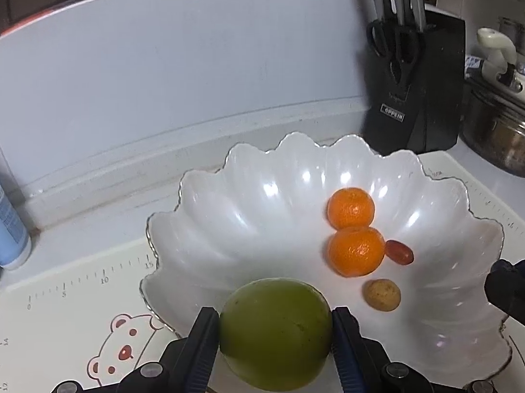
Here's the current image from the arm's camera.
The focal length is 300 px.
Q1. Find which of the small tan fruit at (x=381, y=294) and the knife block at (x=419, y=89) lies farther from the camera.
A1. the knife block

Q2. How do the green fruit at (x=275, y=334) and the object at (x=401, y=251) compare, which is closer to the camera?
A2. the green fruit

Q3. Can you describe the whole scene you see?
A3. My black gripper is around a large round green fruit at a white scalloped bowl, which also holds two small orange fruits, a small reddish oval item and a small tan round one. The bowl sits on a light mat with ruler markings and a cartoon bear drawing. Behind it are a pale wall, a black holder with scissors and other utensils, and some metal cookware on the right.

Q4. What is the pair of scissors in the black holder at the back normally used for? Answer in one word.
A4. Cutting

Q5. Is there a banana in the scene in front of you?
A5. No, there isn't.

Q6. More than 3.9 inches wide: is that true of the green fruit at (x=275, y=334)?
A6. no

